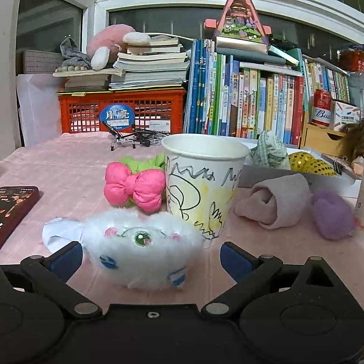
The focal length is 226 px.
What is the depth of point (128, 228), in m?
0.16
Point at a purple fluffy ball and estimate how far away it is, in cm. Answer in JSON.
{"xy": [333, 215], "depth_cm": 18.5}
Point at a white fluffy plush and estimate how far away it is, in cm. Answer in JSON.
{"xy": [142, 248], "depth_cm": 14.3}
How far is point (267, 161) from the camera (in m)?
0.34
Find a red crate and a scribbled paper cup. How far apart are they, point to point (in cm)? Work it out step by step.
Red crate: at (121, 109), depth ≈ 61.0 cm
Scribbled paper cup: at (203, 183), depth ≈ 16.4 cm
Offset across the image ≈ 25.5 cm
Depth offset = 61.0 - 16.4 = 44.6 cm
Total distance = √(offset across the image² + depth offset²) = √(25.5² + 44.6²) = 51.4 cm
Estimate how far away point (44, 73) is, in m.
0.54
